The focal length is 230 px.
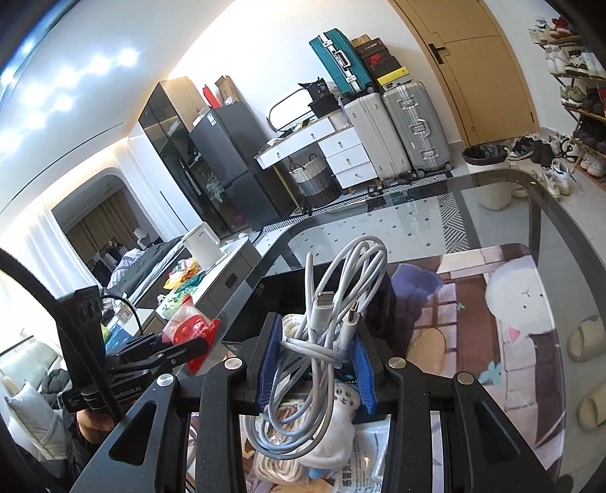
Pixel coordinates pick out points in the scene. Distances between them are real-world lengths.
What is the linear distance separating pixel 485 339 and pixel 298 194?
243.8 cm

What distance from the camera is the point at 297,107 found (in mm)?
1925

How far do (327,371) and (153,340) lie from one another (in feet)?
0.76

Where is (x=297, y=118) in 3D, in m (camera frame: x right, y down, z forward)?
(-0.169, -1.443, 1.999)

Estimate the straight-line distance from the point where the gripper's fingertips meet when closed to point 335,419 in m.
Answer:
0.09

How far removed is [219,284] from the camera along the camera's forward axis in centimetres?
102.3

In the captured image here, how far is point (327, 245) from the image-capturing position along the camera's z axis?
501 mm

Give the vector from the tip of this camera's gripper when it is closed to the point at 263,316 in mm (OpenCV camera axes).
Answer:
(-73, 38, 188)

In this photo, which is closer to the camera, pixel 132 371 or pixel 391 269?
pixel 132 371

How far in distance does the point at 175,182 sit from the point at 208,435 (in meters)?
3.42

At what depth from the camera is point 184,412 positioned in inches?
2.38

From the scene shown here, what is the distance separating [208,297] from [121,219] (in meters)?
4.57

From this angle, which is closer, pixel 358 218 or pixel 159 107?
pixel 358 218

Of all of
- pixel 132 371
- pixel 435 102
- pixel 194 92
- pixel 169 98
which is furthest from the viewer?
pixel 194 92

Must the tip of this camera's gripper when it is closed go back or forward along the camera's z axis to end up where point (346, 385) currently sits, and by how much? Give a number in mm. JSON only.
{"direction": "forward", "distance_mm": 63}

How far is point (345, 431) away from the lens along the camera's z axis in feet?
0.47

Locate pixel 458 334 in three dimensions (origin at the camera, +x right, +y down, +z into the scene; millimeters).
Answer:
(143, 71, 192)

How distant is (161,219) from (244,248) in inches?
113.82

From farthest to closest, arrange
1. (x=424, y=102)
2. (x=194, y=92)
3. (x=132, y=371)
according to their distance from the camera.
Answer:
1. (x=194, y=92)
2. (x=424, y=102)
3. (x=132, y=371)

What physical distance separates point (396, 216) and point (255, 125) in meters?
2.40

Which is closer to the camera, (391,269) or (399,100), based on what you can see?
(391,269)

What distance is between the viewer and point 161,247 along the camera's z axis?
1867 mm

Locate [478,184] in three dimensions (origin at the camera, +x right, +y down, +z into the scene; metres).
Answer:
(0.355, -0.171, 0.392)

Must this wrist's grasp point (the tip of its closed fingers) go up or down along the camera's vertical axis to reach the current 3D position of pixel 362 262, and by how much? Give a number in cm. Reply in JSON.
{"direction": "up", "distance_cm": 3.7}

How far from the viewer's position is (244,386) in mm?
70

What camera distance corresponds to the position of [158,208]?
301.5cm

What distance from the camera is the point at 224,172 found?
2286mm
